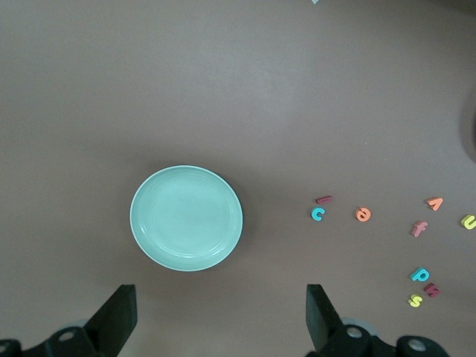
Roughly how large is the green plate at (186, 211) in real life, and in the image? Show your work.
Real span ≈ 19.6 cm
Edges: (130, 218), (242, 218)
Span in the image = 242 - 130 = 112 px
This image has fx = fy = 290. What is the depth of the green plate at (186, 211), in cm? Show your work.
Depth = focal length · real span / span in the image = 290 · 19.6 / 112 = 50.8 cm
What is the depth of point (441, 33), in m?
0.47
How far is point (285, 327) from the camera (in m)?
0.59
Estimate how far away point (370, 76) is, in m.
0.48
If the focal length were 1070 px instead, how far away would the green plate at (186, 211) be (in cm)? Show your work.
Depth = focal length · real span / span in the image = 1070 · 19.6 / 112 = 187.2 cm
